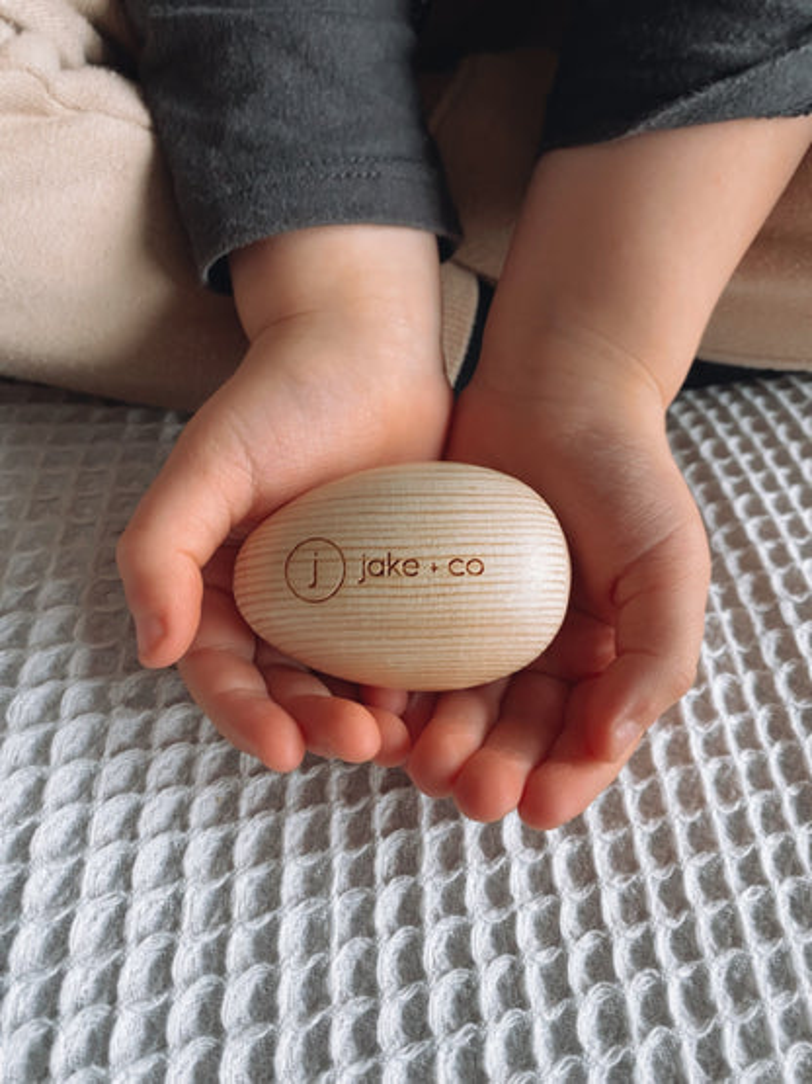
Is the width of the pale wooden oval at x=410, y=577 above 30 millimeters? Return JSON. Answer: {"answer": true}
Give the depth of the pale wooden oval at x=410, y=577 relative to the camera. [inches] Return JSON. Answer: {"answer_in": 12.1}
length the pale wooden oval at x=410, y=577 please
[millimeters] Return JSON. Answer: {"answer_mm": 70}
